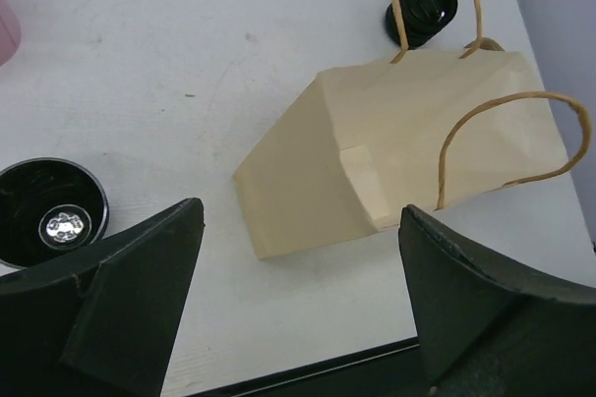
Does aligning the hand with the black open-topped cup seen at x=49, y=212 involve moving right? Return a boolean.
false
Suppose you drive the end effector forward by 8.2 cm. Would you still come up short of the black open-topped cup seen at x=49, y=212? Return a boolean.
true
